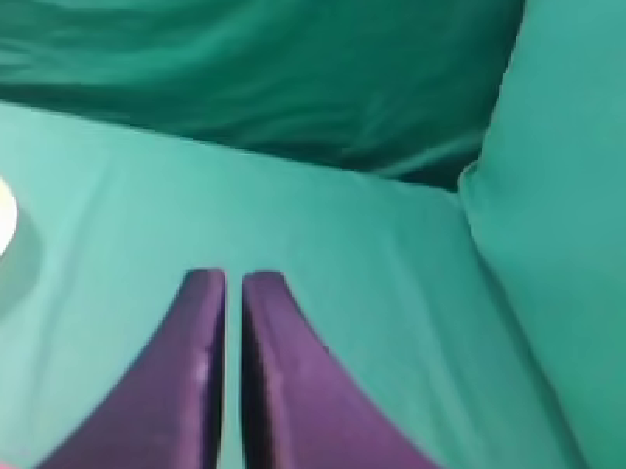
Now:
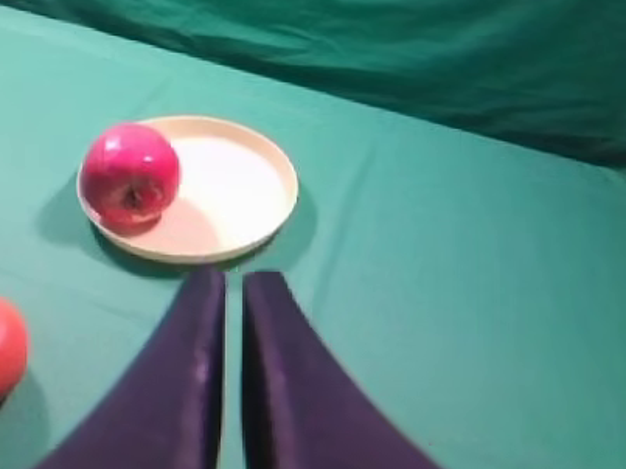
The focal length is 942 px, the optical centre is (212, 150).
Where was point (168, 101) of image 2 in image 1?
out of view
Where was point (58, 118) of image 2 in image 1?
out of view
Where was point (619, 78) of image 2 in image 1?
[357, 79]
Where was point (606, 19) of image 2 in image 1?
[341, 17]
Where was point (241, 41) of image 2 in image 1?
out of view
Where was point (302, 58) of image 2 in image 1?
[22, 74]
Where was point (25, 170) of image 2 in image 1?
out of view
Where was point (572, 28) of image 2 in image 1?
[308, 28]
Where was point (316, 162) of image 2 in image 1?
[42, 189]
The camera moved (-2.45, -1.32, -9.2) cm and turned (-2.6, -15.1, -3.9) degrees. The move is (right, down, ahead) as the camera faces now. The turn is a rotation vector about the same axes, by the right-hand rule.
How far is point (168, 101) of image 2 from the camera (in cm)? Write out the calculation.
Match in image 1: out of view, so can't triangulate
Depth by eye ≈ 73.3 cm
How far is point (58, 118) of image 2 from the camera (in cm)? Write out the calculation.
Match in image 1: out of view, so can't triangulate
Depth by eye ≈ 69.7 cm
